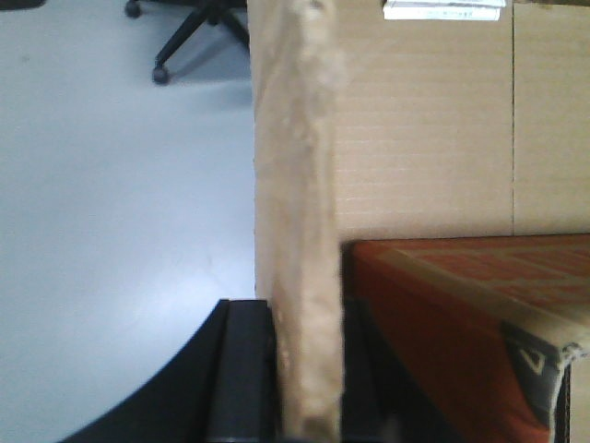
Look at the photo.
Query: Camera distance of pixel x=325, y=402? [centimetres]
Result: 7.3
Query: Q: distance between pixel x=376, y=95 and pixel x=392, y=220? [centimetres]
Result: 7.2
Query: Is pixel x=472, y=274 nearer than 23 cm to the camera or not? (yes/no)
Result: Yes.
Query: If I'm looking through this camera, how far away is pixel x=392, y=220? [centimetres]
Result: 25.8
